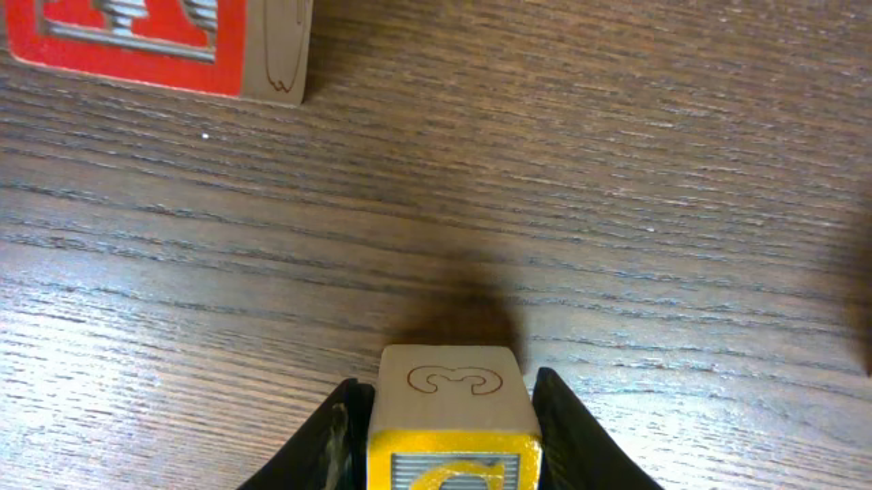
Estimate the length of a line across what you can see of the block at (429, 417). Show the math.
True size ≈ 2.9 cm
Endpoints: (372, 417), (536, 417)
Apparent size = 536 - 372 = 164 px
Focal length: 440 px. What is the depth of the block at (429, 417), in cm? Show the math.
Depth = focal length × true size / apparent size = 440 × 2.9 / 164 = 7.8 cm
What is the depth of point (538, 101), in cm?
9.1
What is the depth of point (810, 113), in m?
0.092
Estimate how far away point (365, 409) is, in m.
0.091
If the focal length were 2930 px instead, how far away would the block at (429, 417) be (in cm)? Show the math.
Depth = focal length × true size / apparent size = 2930 × 2.9 / 164 = 51.8 cm
